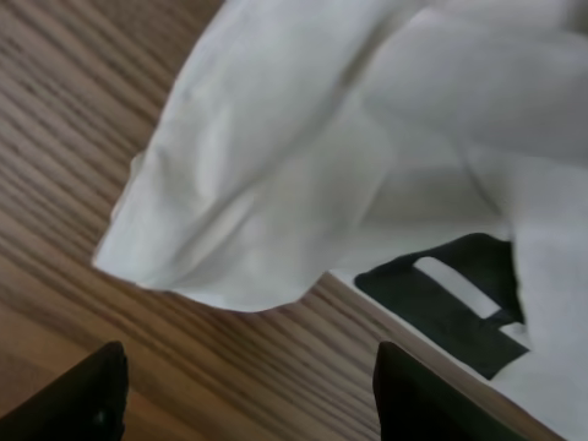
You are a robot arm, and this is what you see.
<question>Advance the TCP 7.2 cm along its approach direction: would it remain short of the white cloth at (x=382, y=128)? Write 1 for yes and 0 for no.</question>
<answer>0</answer>
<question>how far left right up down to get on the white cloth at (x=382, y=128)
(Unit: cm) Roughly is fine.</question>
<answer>Right: 4 cm; up: 4 cm.</answer>
